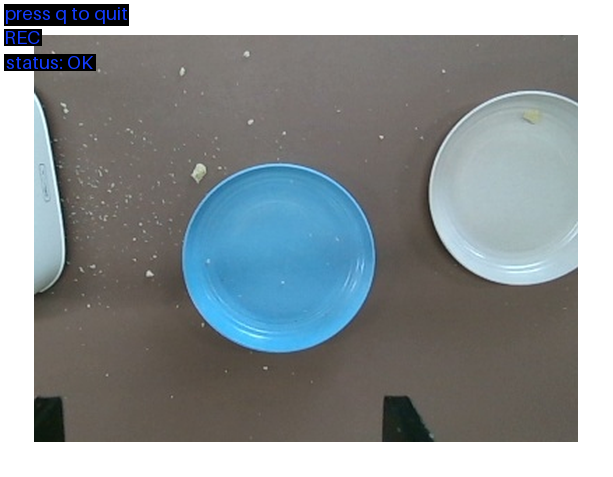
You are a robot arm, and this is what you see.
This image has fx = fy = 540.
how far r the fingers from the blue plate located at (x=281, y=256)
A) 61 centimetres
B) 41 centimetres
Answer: B)
